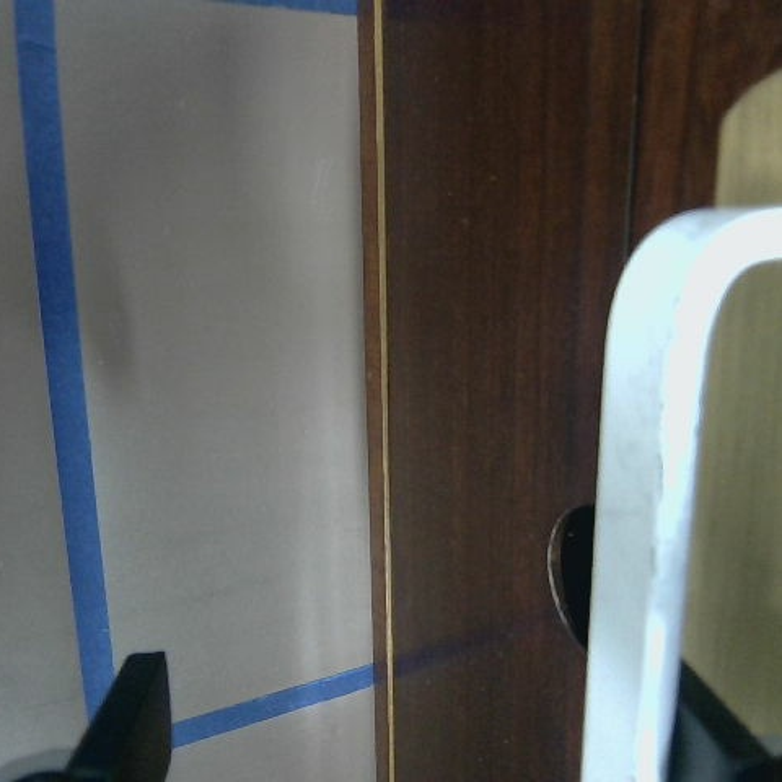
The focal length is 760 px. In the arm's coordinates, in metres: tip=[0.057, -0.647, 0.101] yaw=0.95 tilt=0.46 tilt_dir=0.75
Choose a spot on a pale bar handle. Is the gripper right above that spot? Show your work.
Pale bar handle: at (641, 489)
Where the gripper would land: (234, 508)
Offset right in the image: about 0.008 m
Offset up in the image: about 0.054 m
Image right, in the arm's axes = (cos(yaw), sin(yaw)) = (cos(0.95), sin(0.95)) = (0.582, 0.813)
Image up, in the arm's axes = (-sin(yaw), cos(yaw)) = (-0.813, 0.582)
Move = offset right * image right + offset up * image up = 0.008 * (0.582, 0.813) + 0.054 * (-0.813, 0.582) = (-0.039, 0.038) m
New position = tip + move = (0.057, -0.647) + (-0.039, 0.038) = (0.018, -0.609) m
Distance to move = sqrt((-0.039)^2 + 0.038^2) = 0.054 m
Lined up (within 0.02 m)? 0.054 >= 0.02, so no
